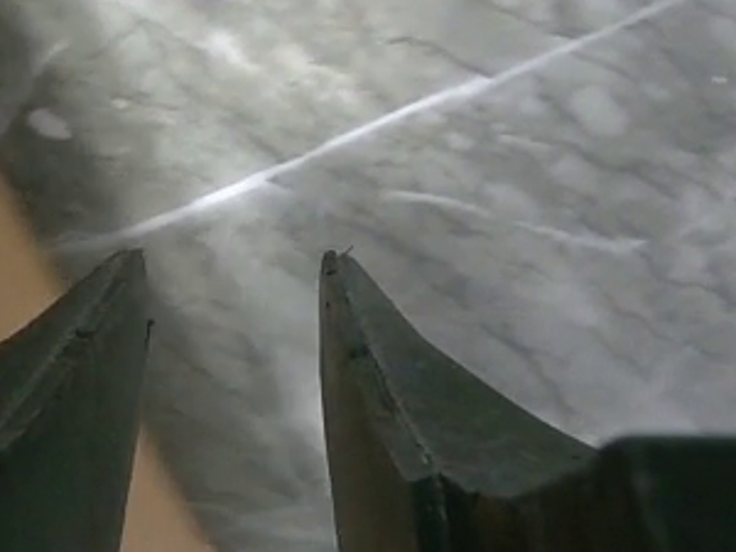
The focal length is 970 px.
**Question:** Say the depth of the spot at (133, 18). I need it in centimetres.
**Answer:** approx. 16.3 centimetres

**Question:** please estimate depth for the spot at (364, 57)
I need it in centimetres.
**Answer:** approx. 16.3 centimetres

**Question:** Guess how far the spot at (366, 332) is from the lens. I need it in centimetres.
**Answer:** approx. 11.0 centimetres

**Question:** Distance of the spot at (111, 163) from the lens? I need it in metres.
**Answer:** approx. 0.178 metres

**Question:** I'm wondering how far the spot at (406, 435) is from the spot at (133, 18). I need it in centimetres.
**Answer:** approx. 10.9 centimetres

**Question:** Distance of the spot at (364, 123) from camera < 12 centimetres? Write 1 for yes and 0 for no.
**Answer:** 0

